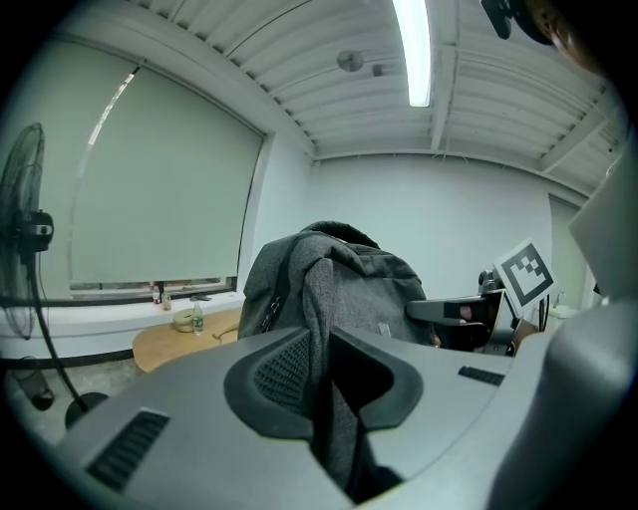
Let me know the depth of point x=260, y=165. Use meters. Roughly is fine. 1.97 m
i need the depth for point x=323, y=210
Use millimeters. 2872 mm
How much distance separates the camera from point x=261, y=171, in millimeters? 1945 mm
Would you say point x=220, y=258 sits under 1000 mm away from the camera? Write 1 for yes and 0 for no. 0
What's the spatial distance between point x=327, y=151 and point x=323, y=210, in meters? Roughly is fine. 1.23 m
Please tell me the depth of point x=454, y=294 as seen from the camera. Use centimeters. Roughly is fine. 187 cm
